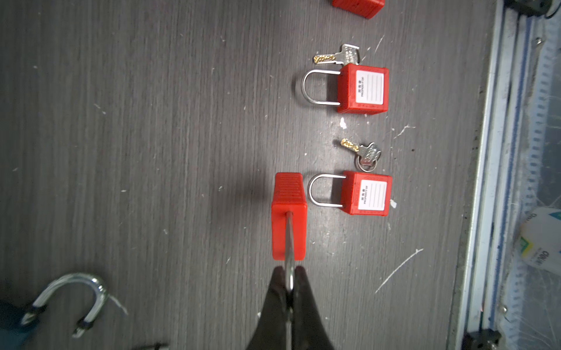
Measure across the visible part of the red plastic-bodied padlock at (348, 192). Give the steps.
True size: about 3.7 cm
Endpoints: (347, 212), (351, 171)
Size in pixels = sqrt((351 - 347)^2 + (212 - 171)^2) = 41 px
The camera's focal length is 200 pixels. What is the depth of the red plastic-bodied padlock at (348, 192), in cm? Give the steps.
Depth = focal length * true size / size in pixels = 200 * 3.7 / 41 = 18.0 cm
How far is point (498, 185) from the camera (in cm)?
27.3
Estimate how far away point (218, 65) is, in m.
0.165
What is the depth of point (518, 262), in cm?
28.7
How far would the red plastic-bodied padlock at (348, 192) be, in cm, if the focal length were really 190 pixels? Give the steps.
Depth = focal length * true size / size in pixels = 190 * 3.7 / 41 = 17.1 cm
